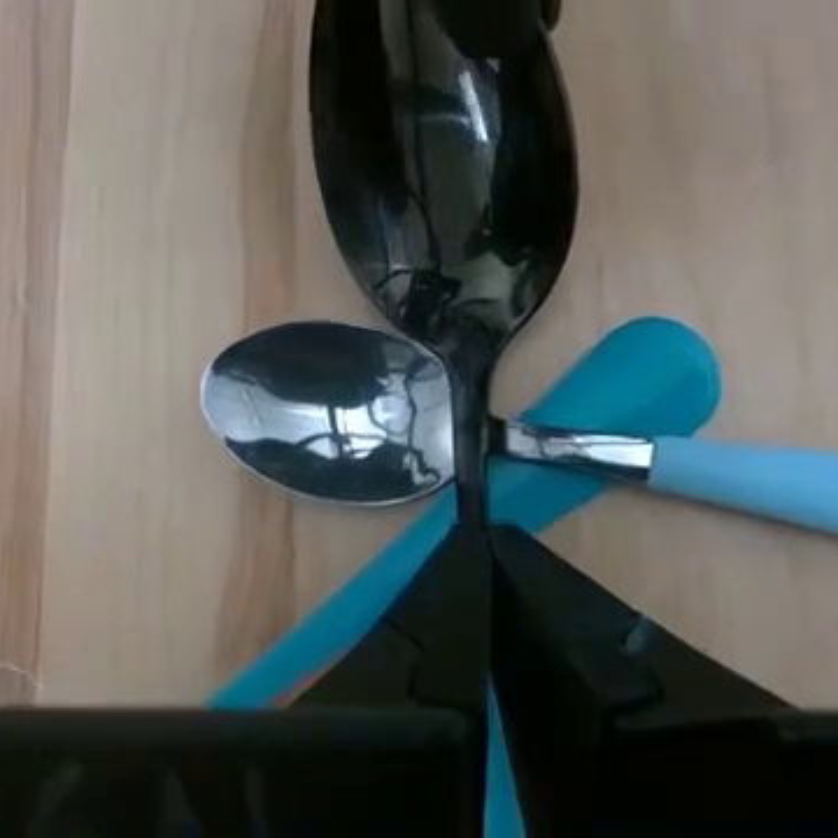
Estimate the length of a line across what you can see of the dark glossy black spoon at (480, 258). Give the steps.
Physical span ~ 3.4 cm
Opposite edges: (351, 269), (567, 252)
Apparent span = sqrt((567 - 351)**2 + (269 - 252)**2) = 217 px
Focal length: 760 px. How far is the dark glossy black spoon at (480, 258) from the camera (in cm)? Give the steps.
Distance = focal length * physical span / apparent span = 760 * 3.4 / 217 = 11.9 cm
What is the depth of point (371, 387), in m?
0.120
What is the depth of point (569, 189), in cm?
11.5
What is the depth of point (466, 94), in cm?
11.1
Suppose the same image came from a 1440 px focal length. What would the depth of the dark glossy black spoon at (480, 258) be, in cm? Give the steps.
Distance = focal length * physical span / apparent span = 1440 * 3.4 / 217 = 22.6 cm
